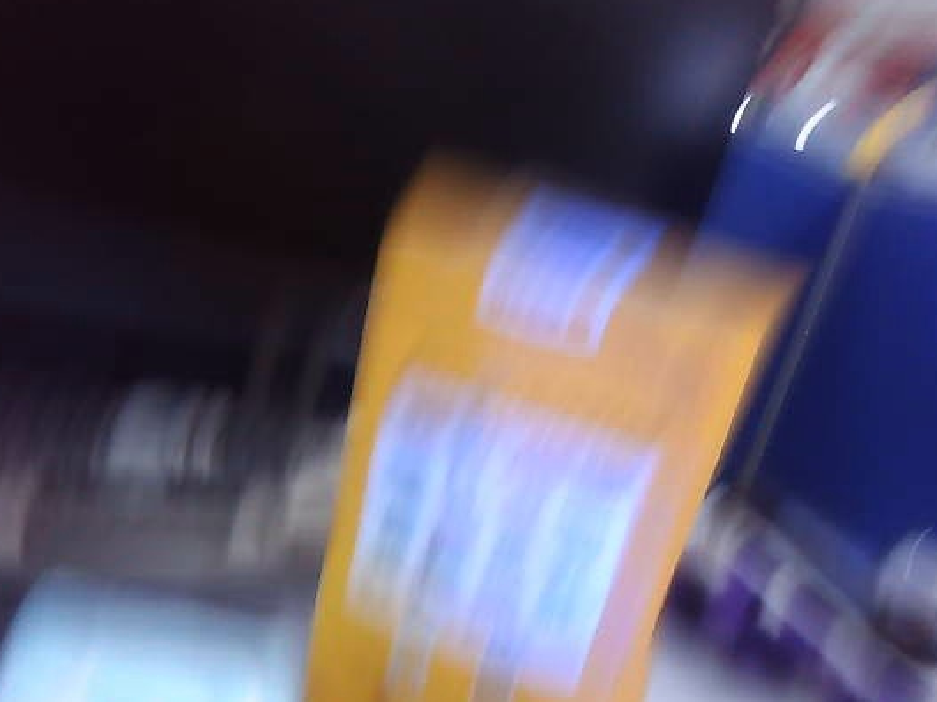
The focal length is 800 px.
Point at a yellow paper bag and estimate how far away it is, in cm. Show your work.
Pixel: (529, 503)
Edges: (345, 456), (670, 572)
Size in pixels = sqrt((670 - 345)^2 + (572 - 456)^2) = 345 px
Real size: about 15.1 cm
Depth = focal length * real size / size in pixels = 800 * 15.1 / 345 = 35.0 cm
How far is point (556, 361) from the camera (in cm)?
31.9
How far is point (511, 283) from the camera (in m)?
0.32
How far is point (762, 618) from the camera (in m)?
0.64
